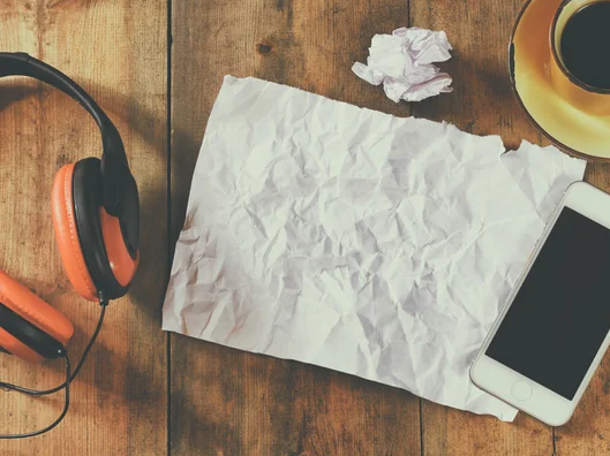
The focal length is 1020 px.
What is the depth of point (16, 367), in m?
0.619
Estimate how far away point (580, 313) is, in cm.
59.6
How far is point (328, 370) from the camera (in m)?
0.617
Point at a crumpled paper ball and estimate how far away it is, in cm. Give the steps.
Location: (407, 63)
Endpoints: (352, 68), (451, 57)
Size in the image = √((451 - 352)² + (68 - 57)²) = 100 px
Real size ≈ 6.0 cm
Distance from the camera = focal length · real size / size in the image = 1020 · 6.0 / 100 = 61.2 cm
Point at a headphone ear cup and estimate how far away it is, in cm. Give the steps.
Location: (99, 233)
Endpoints: (80, 161), (118, 297)
Size in the image = √((118 - 80)² + (297 - 161)²) = 141 px
Real size ≈ 7.8 cm
Distance from the camera = focal length · real size / size in the image = 1020 · 7.8 / 141 = 56.4 cm
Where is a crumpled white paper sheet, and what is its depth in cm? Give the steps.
Location: (356, 240)
Endpoints: (187, 215), (526, 257)
Size in the image = √((526 - 187)² + (257 - 215)²) = 342 px
Real size ≈ 20.6 cm
Distance from the camera = focal length · real size / size in the image = 1020 · 20.6 / 342 = 61.4 cm
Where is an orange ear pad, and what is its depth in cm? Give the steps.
Location: (70, 234)
Endpoints: (58, 172), (85, 298)
Size in the image = √((85 - 58)² + (298 - 172)²) = 129 px
Real size ≈ 7.1 cm
Distance from the camera = focal length · real size / size in the image = 1020 · 7.1 / 129 = 56.1 cm
